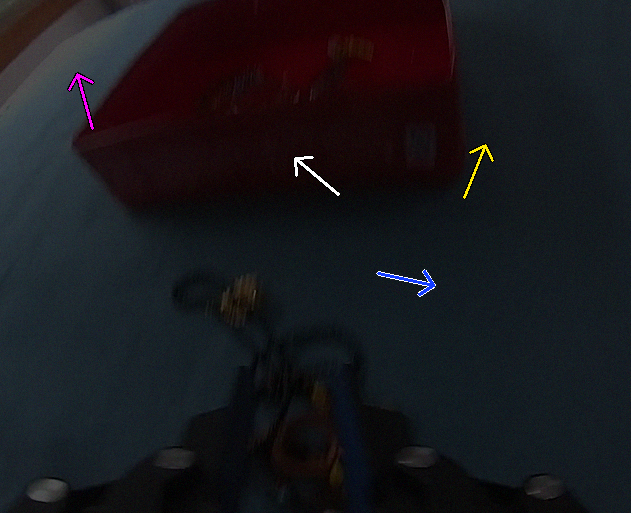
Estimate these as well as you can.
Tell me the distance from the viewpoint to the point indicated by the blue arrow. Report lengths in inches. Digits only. 7.6
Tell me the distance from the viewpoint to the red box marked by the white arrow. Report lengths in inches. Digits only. 8.7
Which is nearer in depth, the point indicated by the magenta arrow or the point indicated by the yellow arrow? point indicated by the yellow arrow
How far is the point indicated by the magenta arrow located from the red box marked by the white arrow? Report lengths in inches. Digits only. 23.0
